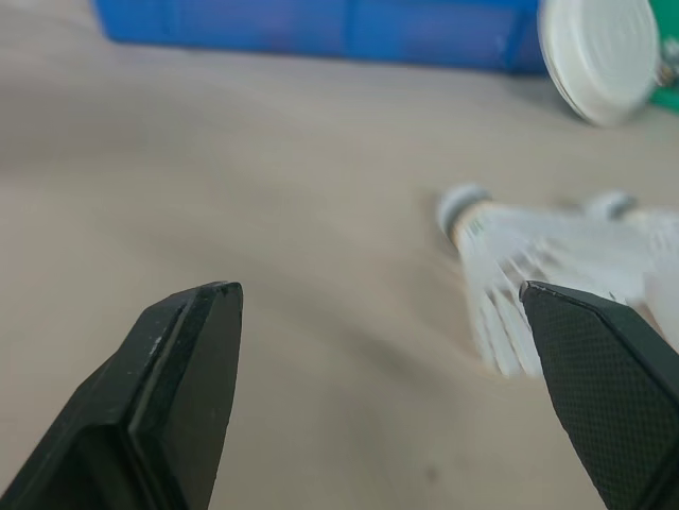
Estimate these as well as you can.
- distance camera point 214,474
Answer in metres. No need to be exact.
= 0.07
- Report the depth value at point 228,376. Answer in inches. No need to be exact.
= 3
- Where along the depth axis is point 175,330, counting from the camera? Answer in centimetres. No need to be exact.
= 7
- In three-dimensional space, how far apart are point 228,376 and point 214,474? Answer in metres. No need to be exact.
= 0.02
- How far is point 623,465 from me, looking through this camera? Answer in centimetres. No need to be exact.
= 7
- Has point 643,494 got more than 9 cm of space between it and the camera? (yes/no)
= no
